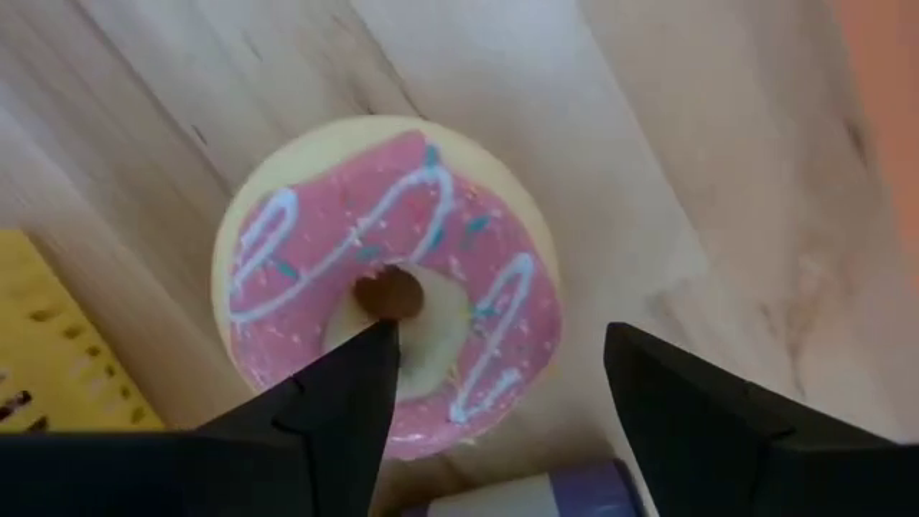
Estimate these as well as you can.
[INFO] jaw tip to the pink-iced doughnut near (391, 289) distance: 2.9 centimeters
